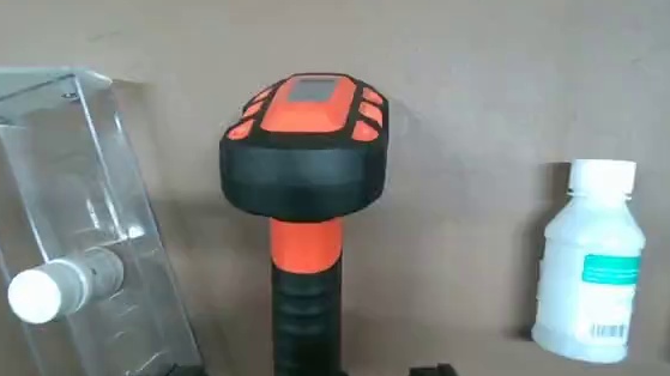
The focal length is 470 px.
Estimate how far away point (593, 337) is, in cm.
22.5
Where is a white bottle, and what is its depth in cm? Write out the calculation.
Pixel: (589, 276)
Edge pixels: (578, 358), (606, 161)
Size in pixels = √((606 - 578)² + (358 - 161)²) = 199 px
Actual size ≈ 9.8 cm
Depth = focal length · actual size / size in pixels = 470 · 9.8 / 199 = 23.1 cm
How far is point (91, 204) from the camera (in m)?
0.275
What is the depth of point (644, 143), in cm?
25.1
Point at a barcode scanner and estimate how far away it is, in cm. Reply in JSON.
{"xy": [305, 240], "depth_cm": 19.1}
